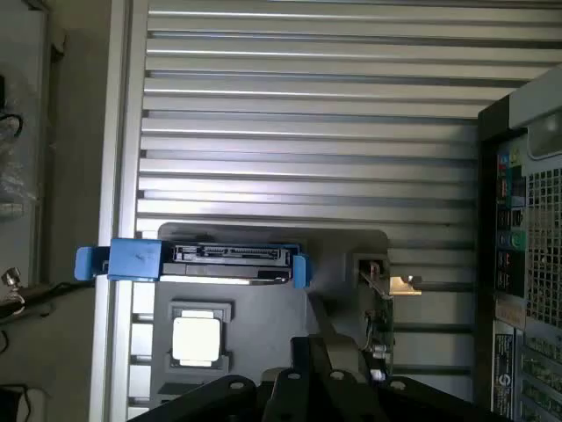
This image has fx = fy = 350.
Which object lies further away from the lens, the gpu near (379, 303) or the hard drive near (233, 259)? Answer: gpu
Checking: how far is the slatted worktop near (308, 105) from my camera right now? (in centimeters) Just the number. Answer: 34.1
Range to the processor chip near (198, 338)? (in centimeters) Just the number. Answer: 31.0
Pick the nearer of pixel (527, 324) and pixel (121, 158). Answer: pixel (527, 324)
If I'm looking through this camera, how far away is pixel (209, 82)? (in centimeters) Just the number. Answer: 34.3
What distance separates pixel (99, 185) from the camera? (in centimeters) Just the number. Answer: 118.7
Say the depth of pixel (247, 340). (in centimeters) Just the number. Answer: 32.4
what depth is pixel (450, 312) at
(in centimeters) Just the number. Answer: 33.1
